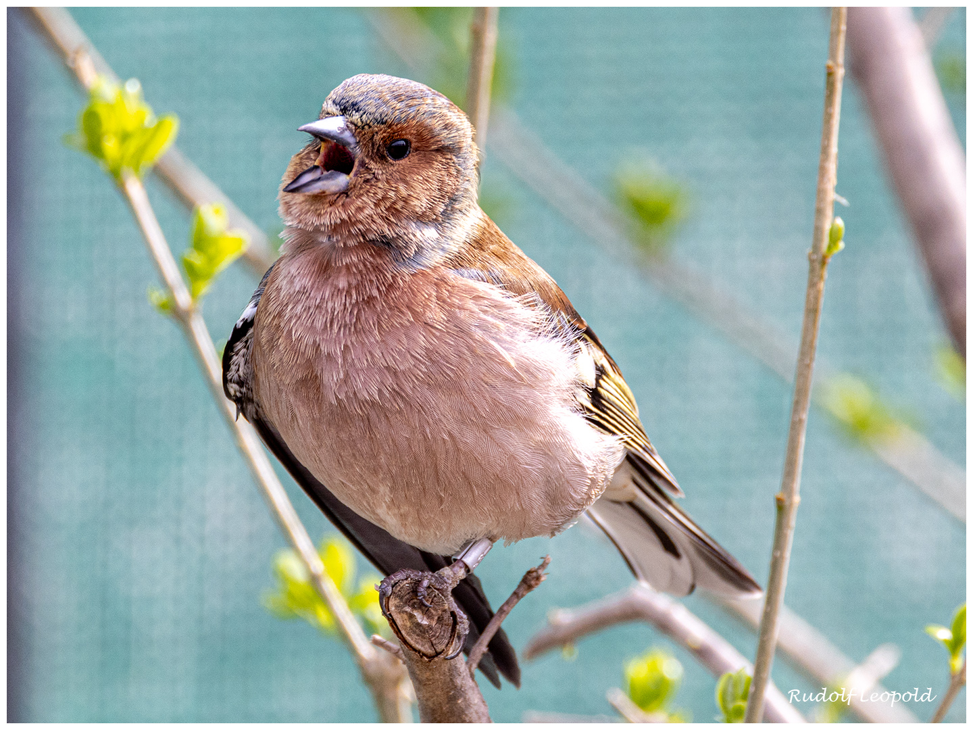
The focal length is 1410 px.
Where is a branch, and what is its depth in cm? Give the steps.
Pixel: (802, 368)
Edges: (758, 718), (846, 8)
Size in the image = sqrt((846 - 758)^2 + (718 - 8)^2) = 715 px
Actual size ≈ 14.5 cm
Distance from the camera = focal length * actual size / size in the image = 1410 * 14.5 / 715 = 28.6 cm
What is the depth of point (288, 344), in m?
0.291
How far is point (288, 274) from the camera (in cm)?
29.6
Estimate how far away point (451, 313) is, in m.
0.295
